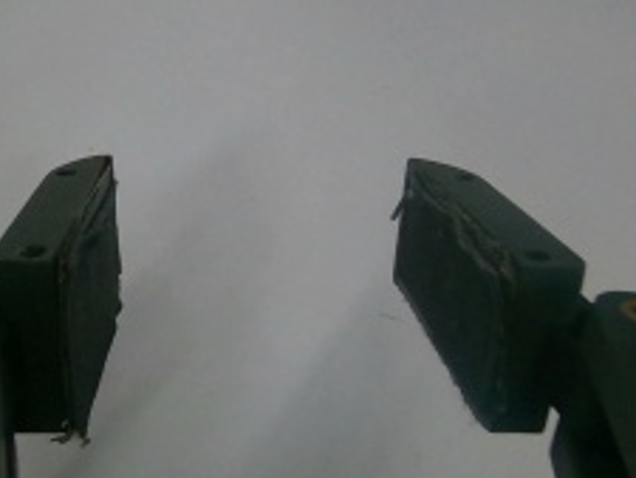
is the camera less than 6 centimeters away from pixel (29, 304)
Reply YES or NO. NO.
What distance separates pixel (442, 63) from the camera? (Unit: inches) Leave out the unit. 7.4
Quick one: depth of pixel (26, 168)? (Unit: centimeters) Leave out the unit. 13.7
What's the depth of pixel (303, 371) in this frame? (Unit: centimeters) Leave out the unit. 14.4
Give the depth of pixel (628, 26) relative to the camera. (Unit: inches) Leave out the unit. 8.6
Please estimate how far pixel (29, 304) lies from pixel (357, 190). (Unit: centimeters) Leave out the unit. 10.6
